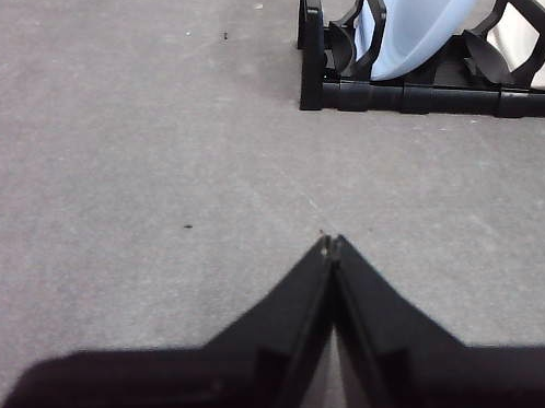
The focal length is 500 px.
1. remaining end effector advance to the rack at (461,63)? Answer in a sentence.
The forward distance from the fingertips along the gripper's pointing direction to the rack at (461,63) is 35.4 cm.
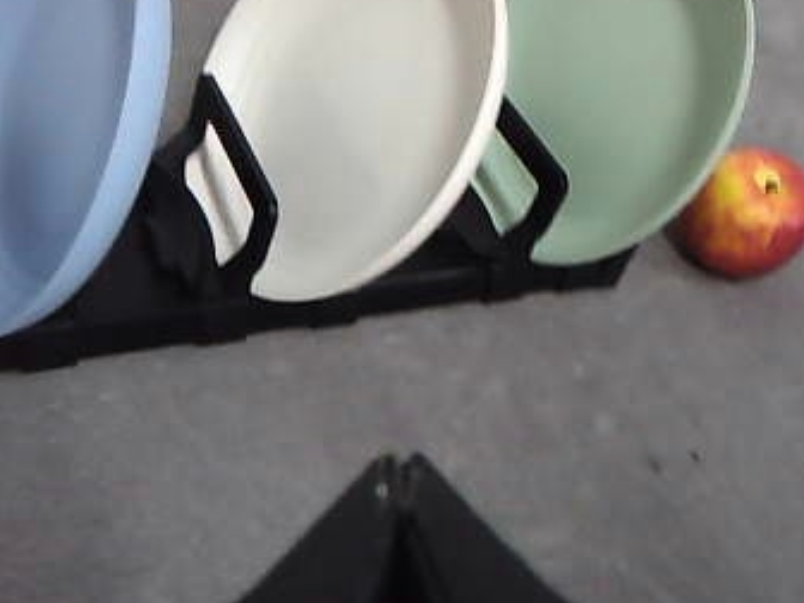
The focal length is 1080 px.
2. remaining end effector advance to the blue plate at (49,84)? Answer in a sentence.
The forward distance from the fingertips along the gripper's pointing direction to the blue plate at (49,84) is 36.5 cm.
